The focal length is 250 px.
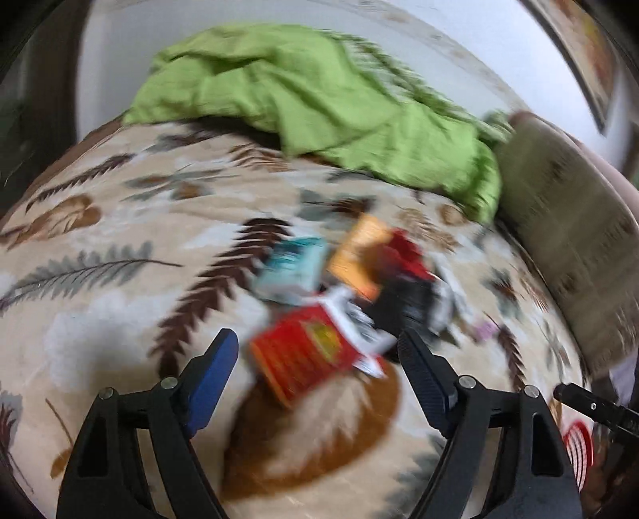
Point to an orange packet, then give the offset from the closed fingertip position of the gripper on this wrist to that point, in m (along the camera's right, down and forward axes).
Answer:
[360, 256], offset (0.039, -0.044, 0.097)

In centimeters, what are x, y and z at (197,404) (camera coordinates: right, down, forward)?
(-4.0, 4.6, 6.4)

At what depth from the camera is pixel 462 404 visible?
0.205ft

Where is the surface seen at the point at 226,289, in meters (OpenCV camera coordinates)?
(-0.085, 0.021, 0.213)

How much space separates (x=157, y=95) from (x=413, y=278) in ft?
2.135

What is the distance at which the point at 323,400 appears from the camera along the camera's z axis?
167 millimetres

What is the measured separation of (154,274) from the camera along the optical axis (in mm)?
193

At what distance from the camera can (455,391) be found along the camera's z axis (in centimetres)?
6.6

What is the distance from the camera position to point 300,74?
39.1cm

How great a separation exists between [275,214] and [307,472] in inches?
11.26

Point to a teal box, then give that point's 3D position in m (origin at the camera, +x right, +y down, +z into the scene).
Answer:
(294,268), at (-0.022, 0.002, 0.214)

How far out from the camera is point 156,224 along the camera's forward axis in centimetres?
23.6

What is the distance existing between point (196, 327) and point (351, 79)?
58.9 cm

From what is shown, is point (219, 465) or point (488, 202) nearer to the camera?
point (219, 465)

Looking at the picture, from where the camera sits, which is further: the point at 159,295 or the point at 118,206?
the point at 118,206

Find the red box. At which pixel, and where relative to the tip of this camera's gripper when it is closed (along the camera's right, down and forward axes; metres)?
[304,355], offset (-0.010, 0.026, 0.029)

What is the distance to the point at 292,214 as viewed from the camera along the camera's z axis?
32.7 cm

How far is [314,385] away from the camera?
148mm

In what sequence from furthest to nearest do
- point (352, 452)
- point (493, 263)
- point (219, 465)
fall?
point (493, 263), point (352, 452), point (219, 465)

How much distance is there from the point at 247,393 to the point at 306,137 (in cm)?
46.0
